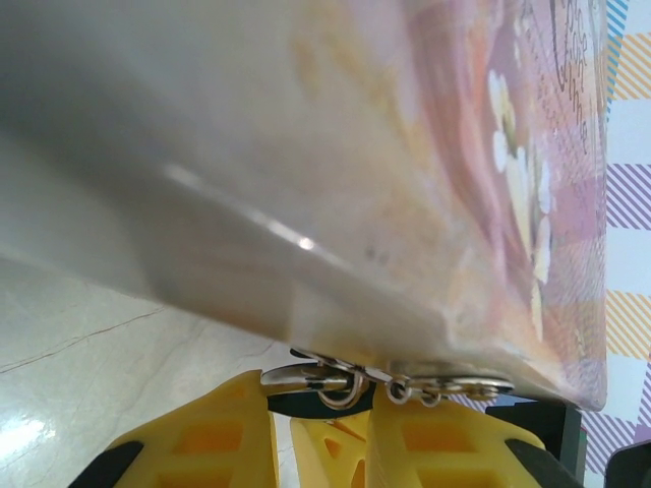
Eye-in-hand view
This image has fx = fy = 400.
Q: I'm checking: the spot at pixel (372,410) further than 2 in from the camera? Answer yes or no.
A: Yes.
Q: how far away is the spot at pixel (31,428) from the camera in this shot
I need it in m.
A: 0.113 m.
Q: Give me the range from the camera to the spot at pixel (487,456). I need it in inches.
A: 2.3 in.
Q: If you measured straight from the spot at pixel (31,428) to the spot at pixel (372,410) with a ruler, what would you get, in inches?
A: 4.1 in.
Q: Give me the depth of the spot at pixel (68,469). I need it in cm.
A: 12.5 cm.
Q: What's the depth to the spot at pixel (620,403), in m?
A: 0.551 m.
